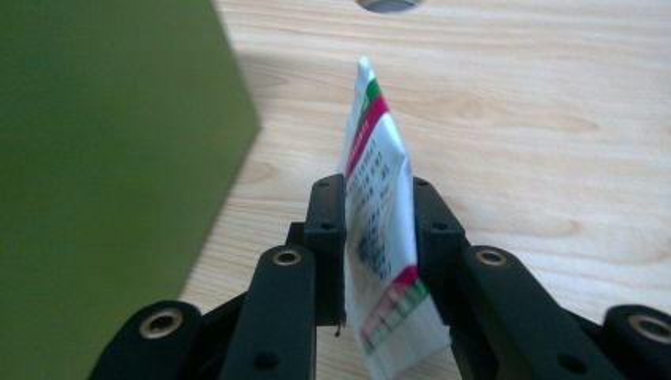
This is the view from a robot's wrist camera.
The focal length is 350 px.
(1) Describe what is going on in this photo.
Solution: A black two-fingered gripper is holding a small, mostly white packet with magenta and green stripes and printed text. Below it is a light wood-grain surface, and a large green object fills the left side. Part of a round, shiny grey object shows at the top edge.
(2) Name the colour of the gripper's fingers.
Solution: The gripper's fingers are black.
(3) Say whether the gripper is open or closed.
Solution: Closed on a packet.
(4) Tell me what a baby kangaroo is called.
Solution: A baby kangaroo is called a joey.
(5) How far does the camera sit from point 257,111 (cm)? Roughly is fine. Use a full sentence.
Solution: Point 257,111 appears at a camera distance of 18 cm.
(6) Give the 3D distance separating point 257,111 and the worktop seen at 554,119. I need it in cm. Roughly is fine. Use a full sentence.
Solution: The distance of point 257,111 from the worktop seen at 554,119 is about 15 cm.
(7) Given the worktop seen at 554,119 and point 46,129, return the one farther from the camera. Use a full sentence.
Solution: Of the worktop seen at 554,119 and point 46,129, the more remote from the camera is the worktop seen at 554,119.
